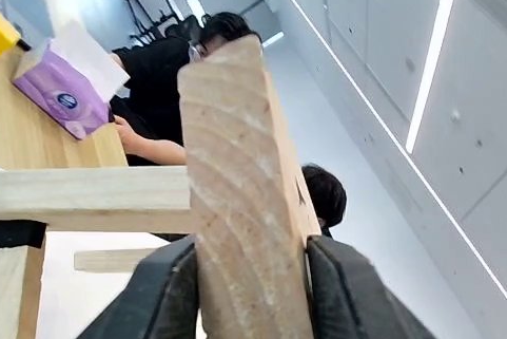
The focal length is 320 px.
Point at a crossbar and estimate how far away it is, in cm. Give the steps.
Position in the image: (37, 199)
Opposite edges: (46, 170), (46, 222)
Size in pixels = 222 − 170 = 52 px
Physical size ≈ 2.3 cm
Distance from the camera = focal length × physical size ÷ size in pixels = 320 × 2.3 ÷ 52 = 14.2 cm
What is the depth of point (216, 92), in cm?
10.6
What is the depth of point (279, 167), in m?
0.093
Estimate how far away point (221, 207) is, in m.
0.092
